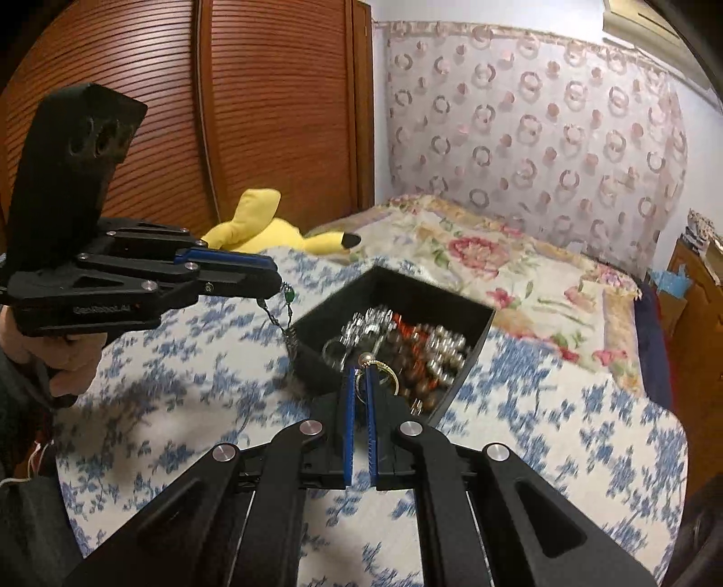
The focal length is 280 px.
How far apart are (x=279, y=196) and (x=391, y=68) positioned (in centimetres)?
185.6

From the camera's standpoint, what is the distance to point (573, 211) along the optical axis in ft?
4.570

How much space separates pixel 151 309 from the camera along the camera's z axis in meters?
0.089

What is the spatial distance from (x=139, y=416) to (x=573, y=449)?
40.1 cm

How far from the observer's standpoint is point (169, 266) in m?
0.106

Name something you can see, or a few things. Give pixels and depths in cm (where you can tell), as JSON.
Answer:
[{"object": "thin chain", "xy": [288, 336]}, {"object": "blue-flowered tablecloth", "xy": [565, 429], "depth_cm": 17.4}, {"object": "black box", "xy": [469, 360], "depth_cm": 17.6}, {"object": "gold ring", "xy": [385, 374]}]

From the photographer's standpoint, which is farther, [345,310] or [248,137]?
[248,137]

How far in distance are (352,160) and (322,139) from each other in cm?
22.8

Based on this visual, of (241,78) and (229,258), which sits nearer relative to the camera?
(229,258)

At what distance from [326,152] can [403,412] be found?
1214 millimetres

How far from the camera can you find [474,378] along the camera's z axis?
0.232 m

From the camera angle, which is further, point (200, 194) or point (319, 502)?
point (200, 194)

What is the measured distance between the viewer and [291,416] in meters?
0.211

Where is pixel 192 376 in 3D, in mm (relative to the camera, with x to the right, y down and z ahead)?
(-172, 74, 242)

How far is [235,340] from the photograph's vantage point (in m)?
0.283

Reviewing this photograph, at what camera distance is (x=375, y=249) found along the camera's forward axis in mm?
960

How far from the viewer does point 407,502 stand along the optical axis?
152mm

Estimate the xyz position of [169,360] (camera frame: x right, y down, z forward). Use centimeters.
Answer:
(-21.7, 6.3, 25.8)
